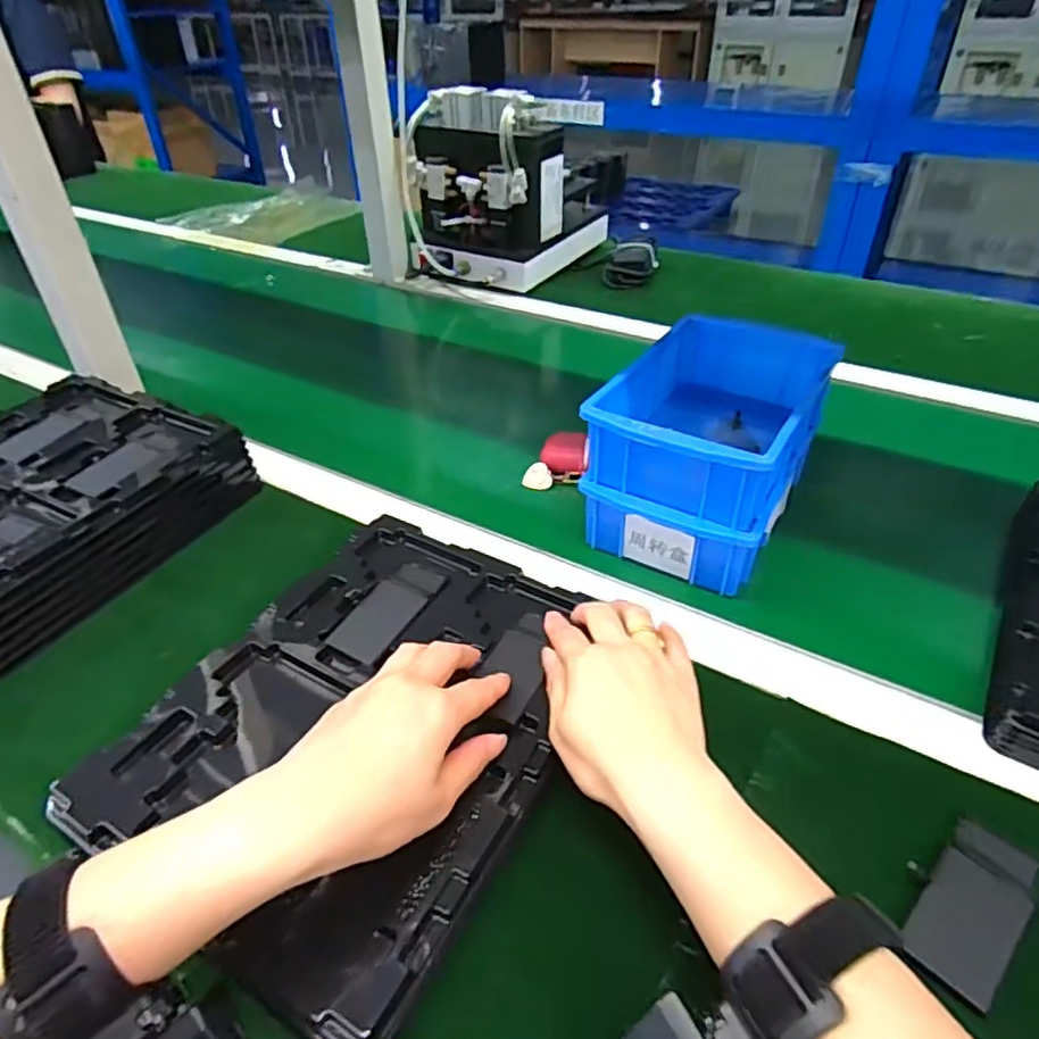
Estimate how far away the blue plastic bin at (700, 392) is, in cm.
53.1
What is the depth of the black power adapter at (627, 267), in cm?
101.9
